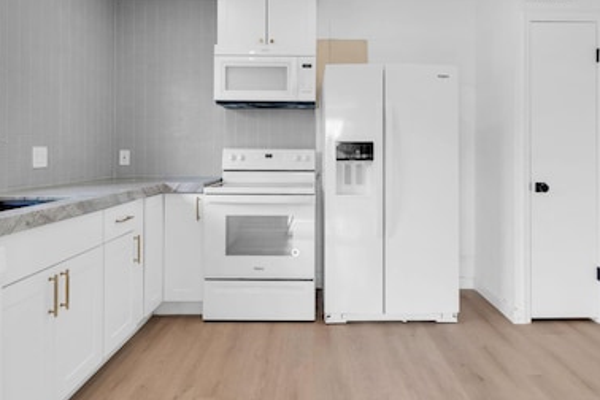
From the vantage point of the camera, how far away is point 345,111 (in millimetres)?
2725

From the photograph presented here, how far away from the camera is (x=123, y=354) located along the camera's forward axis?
249 centimetres

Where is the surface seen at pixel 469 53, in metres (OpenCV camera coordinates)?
(1.40, -1.21, 3.29)

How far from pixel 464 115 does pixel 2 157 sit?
3105mm

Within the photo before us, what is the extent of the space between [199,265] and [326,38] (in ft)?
6.58

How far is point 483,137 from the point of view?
3.17 meters

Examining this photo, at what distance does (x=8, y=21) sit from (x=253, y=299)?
209 cm

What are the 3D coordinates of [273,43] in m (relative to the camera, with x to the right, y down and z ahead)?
(-0.18, -1.15, 2.99)

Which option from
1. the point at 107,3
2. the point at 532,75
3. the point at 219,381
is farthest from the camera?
the point at 107,3

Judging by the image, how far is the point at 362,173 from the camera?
280 centimetres

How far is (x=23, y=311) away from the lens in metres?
1.56

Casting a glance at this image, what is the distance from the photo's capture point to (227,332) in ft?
8.97

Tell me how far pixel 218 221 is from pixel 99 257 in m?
0.84

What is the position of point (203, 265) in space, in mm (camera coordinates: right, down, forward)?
(-614, 413, 2876)

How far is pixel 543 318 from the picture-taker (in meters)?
2.82

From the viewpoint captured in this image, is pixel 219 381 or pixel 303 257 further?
pixel 303 257

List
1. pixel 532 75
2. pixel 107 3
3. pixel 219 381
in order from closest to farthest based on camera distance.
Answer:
pixel 219 381 → pixel 532 75 → pixel 107 3

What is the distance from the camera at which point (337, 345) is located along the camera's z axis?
8.36 feet

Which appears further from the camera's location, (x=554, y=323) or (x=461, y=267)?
(x=461, y=267)

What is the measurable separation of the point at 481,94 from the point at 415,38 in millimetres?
708

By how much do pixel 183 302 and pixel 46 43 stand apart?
6.03 feet

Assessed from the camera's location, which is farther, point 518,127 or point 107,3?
point 107,3

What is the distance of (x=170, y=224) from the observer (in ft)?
9.48
